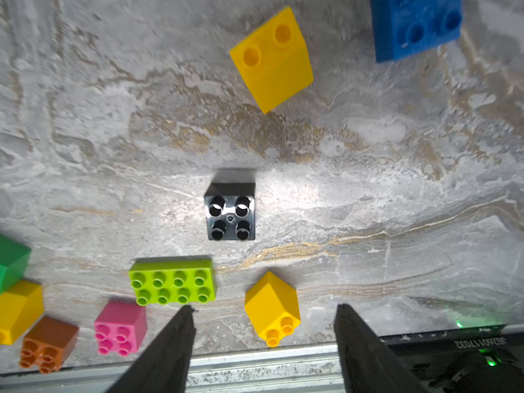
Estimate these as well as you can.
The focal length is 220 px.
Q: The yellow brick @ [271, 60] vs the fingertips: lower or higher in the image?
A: higher
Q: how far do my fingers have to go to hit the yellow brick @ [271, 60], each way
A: 0.1cm right, 9.2cm up, 5.6cm forward
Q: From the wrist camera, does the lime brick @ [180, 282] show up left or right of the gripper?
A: left
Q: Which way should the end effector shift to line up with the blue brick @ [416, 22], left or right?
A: right
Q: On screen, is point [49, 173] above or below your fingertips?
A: above
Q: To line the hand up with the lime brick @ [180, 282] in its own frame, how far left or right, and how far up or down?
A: 6.9cm left, 4.9cm down
